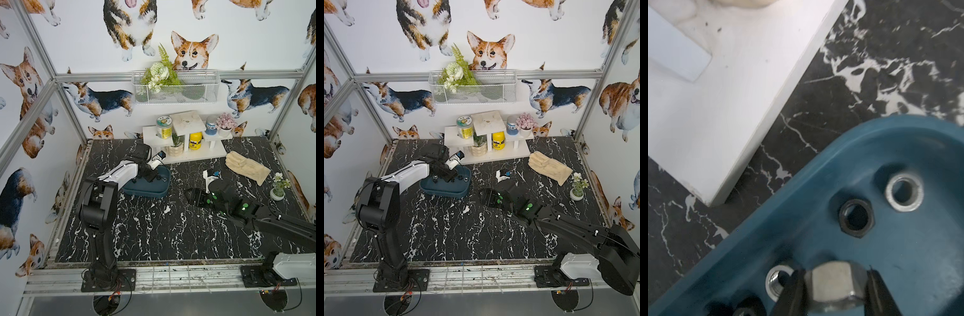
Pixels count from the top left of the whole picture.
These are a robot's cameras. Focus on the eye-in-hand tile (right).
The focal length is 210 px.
### What is the real-world size of the silver nut at (833,288) at its longest? In centimeters, please. Format: JSON
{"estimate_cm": 2.3}

### What distance separates the silver nut at (833,288) from the camera? In centimeters, please. Format: JSON
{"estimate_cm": 7.9}

